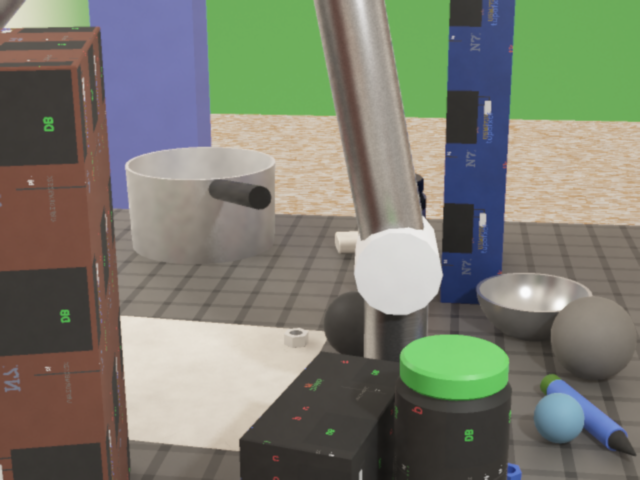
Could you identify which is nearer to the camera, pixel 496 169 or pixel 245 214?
pixel 496 169

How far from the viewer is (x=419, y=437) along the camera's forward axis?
21.90 inches

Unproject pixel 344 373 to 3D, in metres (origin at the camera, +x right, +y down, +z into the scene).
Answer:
(0.016, 0.086, 0.643)

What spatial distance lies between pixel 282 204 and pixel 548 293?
2.738 metres

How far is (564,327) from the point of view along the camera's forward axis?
2.585ft

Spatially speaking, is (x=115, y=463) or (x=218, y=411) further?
(x=218, y=411)

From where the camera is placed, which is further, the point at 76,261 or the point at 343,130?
the point at 343,130

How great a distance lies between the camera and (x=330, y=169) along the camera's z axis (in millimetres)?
4170

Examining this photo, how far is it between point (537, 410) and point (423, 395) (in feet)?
0.594

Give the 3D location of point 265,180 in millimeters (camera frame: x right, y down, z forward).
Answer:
(-60, -66, 1111)

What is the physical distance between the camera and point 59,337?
454 millimetres

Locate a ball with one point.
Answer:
(559,418)

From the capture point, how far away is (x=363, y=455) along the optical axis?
0.561m

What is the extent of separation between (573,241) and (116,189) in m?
1.509

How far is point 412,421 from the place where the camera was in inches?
21.95

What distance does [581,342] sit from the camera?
776mm

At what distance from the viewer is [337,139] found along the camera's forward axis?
4767 millimetres

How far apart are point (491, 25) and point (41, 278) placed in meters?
0.564
